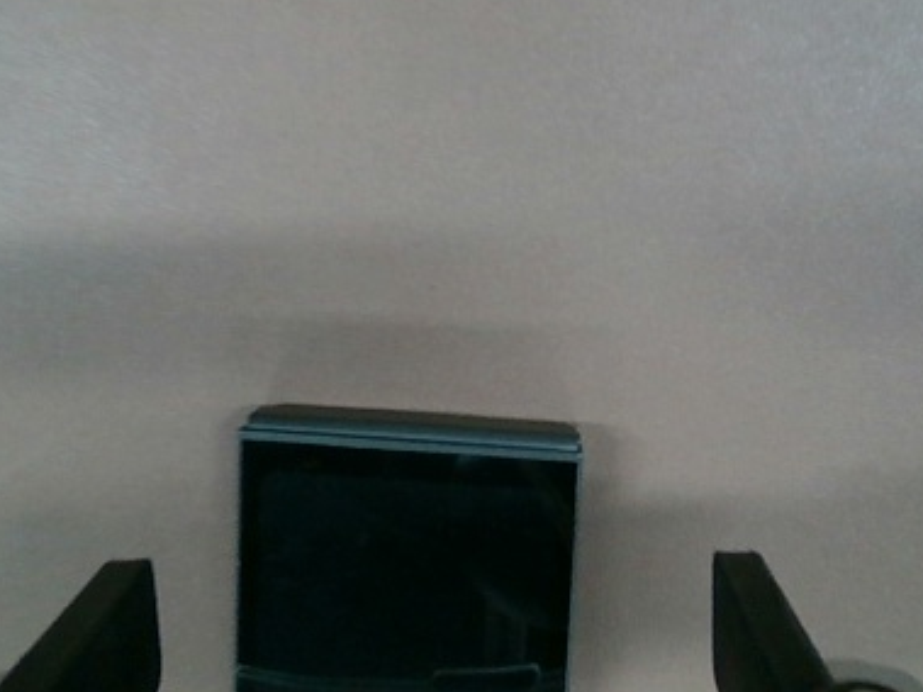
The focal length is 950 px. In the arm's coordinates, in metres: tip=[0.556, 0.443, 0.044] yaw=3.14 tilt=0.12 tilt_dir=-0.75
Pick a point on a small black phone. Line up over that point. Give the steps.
Small black phone: pixel (403, 537)
Spot straight below the gripper: (454, 522)
Error right in the image: about -0.010 m
Error up in the image: about -0.003 m
Image right, in the arm's axes = (cos(yaw), sin(yaw)) = (cos(3.14), sin(3.14)) = (-1.000, 0.002)
Image up, in the arm's axes = (-sin(yaw), cos(yaw)) = (-0.002, -1.000)
Move = error right * image right + error up * image up = -0.010 * (-1.000, 0.002) + (-0.003) * (-0.002, -1.000) = (0.010, 0.003) m
Goal = tip + move = (0.556, 0.443) + (0.010, 0.003) = (0.566, 0.446) m
Distance to move = sqrt(0.010^2 + 0.003^2) = 0.010 m
Already lined up (within 0.02 m)? 0.010 < 0.02, so yes
